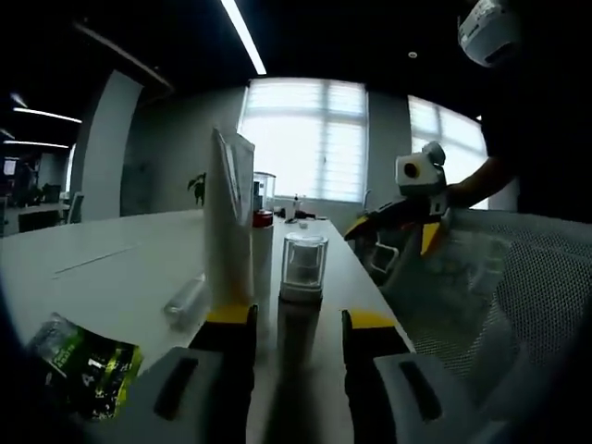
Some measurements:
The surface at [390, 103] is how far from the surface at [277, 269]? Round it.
The distance is about 2.88 meters.
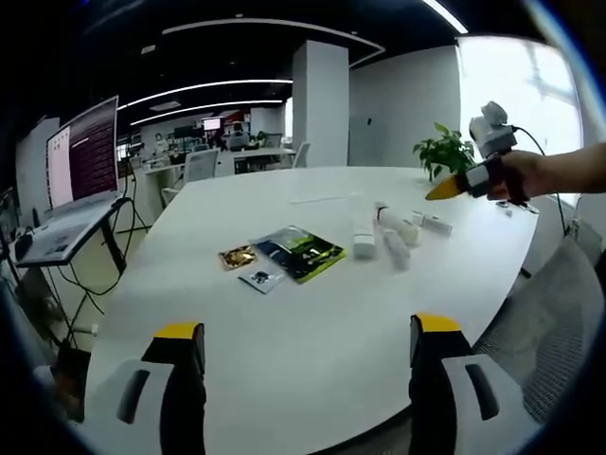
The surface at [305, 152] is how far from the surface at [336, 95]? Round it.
The distance is about 1.43 meters.
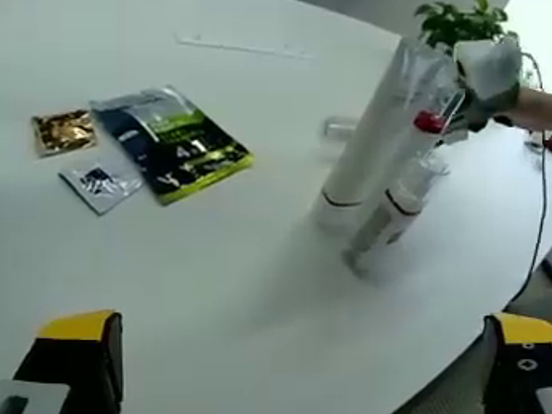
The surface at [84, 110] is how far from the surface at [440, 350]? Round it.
The distance is about 0.42 meters.
